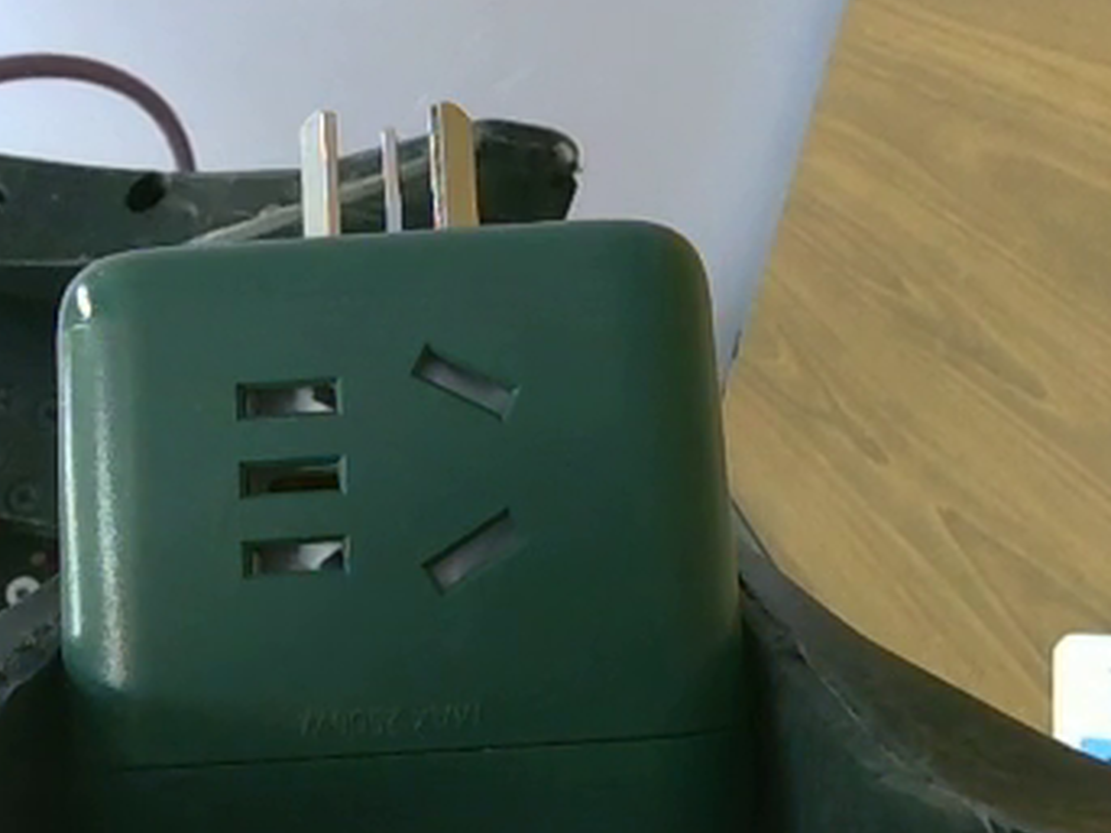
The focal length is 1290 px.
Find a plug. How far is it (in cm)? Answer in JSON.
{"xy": [396, 572], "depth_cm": 9.8}
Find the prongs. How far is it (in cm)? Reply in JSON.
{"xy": [390, 176], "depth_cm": 15.1}
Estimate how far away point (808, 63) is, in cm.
76.3
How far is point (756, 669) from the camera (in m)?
0.11
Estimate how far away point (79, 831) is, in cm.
9.9
